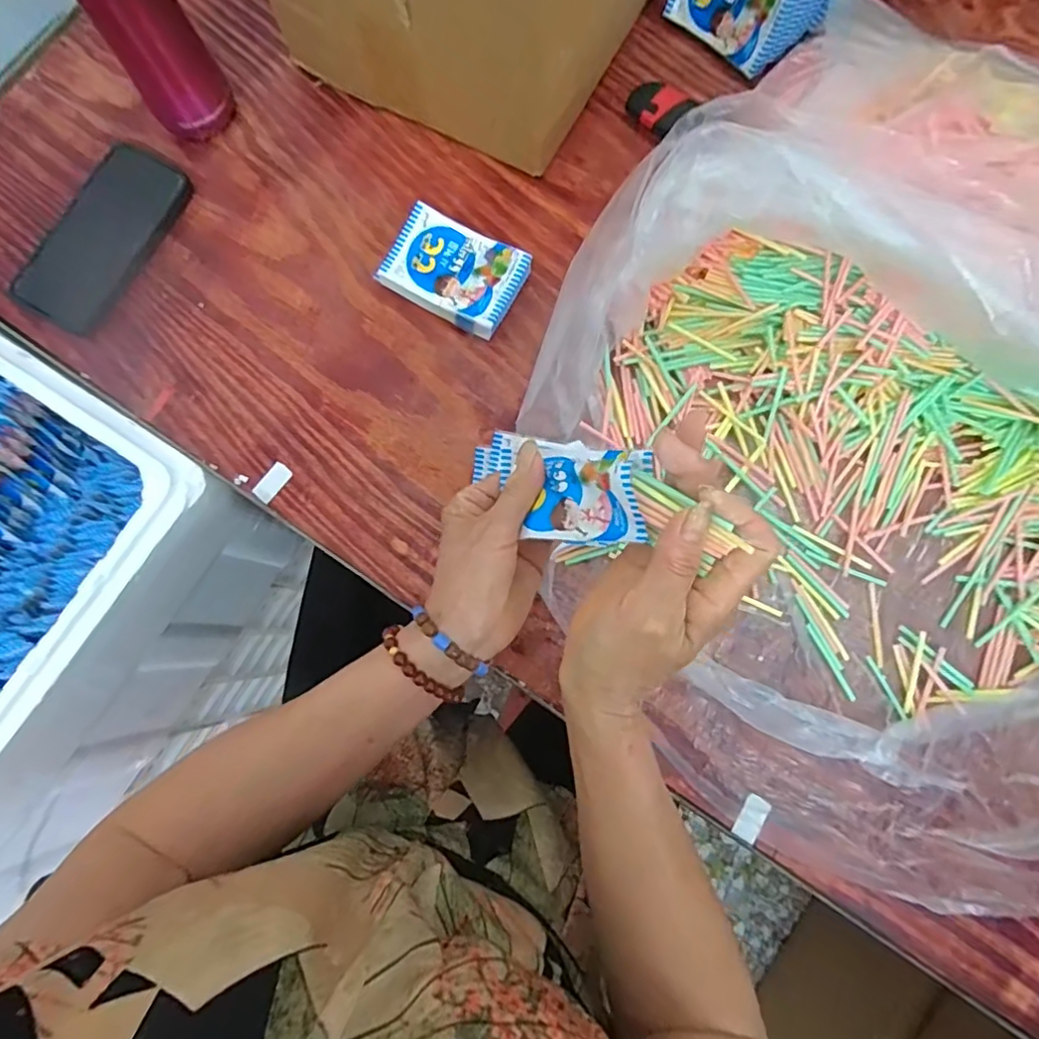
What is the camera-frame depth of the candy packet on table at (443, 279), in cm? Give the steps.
Edge pixels: (395, 238), (514, 302)
Physical size across the view ~ 11.0 cm
Size in pixels = sqrt((514 - 395)**2 + (302 - 238)**2) = 135 px
Focal length ~ 580 px
Depth = focal length * physical size / size in pixels = 580 * 11.0 / 135 = 47.3 cm
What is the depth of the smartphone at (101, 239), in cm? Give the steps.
Edge pixels: (161, 156), (44, 318)
Physical size across the view ~ 17.2 cm
Size in pixels = sqrt((161 - 44)**2 + (318 - 156)**2) = 200 px
Depth = focal length * physical size / size in pixels = 580 * 17.2 / 200 = 49.9 cm
